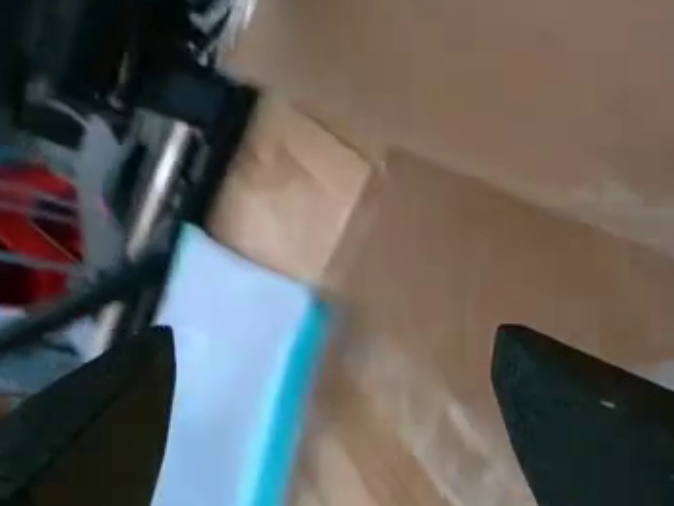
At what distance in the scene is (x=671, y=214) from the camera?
184 millimetres

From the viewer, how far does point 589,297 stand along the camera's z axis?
0.198 m

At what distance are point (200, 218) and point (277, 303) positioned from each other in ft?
0.583

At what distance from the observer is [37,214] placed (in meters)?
2.282

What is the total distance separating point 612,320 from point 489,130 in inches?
3.67

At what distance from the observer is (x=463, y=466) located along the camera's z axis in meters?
0.223

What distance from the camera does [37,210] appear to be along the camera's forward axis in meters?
2.297

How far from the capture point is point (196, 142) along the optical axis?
0.488 m

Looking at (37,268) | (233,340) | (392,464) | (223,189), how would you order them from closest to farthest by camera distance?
(392,464)
(233,340)
(223,189)
(37,268)

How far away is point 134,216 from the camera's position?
674 mm

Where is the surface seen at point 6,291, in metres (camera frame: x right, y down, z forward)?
(-1.134, 0.133, 2.081)

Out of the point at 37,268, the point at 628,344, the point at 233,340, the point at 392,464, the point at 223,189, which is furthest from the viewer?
the point at 37,268

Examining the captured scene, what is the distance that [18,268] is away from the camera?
2.074 metres

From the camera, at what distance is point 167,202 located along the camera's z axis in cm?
51.8

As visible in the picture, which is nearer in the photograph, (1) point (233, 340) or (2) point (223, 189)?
(1) point (233, 340)

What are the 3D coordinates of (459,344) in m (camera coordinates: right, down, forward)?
(0.045, 0.034, 0.239)

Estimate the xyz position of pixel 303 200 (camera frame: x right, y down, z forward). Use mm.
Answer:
(-20, -30, 369)

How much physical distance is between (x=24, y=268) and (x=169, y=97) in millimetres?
1905

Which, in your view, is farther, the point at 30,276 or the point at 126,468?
the point at 30,276

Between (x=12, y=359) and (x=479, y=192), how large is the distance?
16.17 inches

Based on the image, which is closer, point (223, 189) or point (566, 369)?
point (566, 369)

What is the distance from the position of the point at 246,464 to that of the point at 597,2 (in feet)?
0.820

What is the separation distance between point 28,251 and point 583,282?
2.253 m
